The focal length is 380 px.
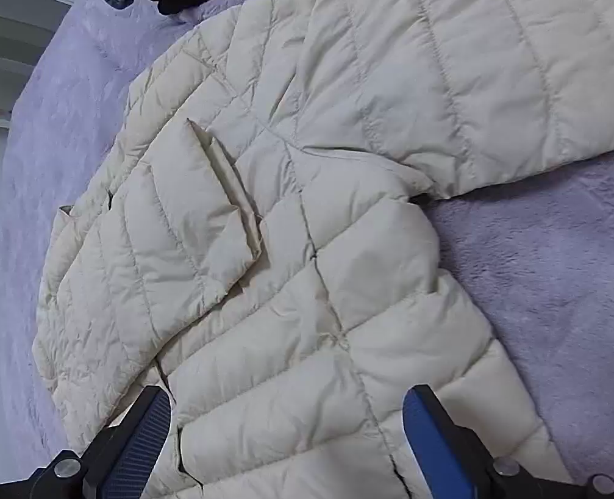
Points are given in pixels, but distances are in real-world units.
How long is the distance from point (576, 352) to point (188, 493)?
0.777 ft

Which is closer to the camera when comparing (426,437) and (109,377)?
(426,437)

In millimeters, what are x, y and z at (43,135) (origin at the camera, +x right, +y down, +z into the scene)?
(-592, -280, 687)

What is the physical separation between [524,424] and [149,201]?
0.254m

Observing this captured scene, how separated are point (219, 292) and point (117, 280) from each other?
0.354 ft

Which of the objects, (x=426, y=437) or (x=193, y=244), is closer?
(x=426, y=437)

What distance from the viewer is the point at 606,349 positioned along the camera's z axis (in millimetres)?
115

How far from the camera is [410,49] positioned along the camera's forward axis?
0.510ft

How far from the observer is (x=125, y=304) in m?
0.255

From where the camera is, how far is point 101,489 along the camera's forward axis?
6.0 centimetres

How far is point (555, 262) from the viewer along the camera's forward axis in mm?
133

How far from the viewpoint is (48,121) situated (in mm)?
679

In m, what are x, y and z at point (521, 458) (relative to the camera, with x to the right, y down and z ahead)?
(0.087, 0.079, 0.116)

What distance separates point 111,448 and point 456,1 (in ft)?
0.691

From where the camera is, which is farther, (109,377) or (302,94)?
(109,377)

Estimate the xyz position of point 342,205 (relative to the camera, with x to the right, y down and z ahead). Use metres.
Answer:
(0.016, -0.020, 0.170)

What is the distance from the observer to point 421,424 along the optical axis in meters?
0.095

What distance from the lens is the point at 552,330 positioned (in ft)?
0.422

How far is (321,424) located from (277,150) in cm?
14.4

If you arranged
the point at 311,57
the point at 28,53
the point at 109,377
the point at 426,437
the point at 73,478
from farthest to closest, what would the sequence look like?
the point at 28,53, the point at 109,377, the point at 311,57, the point at 426,437, the point at 73,478

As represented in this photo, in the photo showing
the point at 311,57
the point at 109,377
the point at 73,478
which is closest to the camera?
the point at 73,478

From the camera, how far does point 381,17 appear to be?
162 mm

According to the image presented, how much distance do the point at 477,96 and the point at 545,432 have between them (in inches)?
5.47
